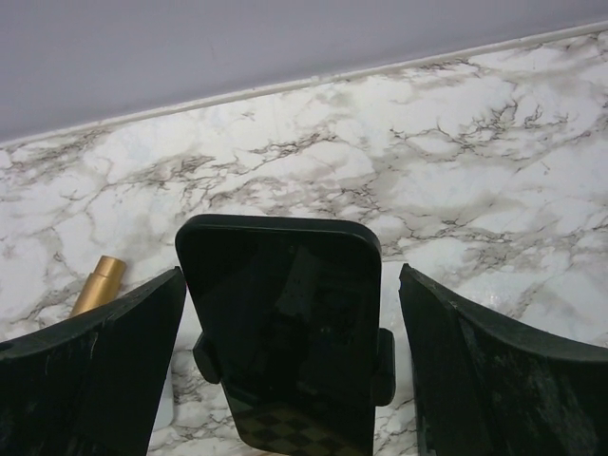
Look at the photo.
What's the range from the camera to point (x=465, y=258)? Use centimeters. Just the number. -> 37.8
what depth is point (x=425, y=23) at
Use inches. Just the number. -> 16.4
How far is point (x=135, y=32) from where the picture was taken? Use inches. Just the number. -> 14.2
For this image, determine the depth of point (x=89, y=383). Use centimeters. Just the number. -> 8.4
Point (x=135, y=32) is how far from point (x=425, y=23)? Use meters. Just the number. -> 0.309
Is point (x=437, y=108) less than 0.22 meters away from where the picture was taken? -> Nope
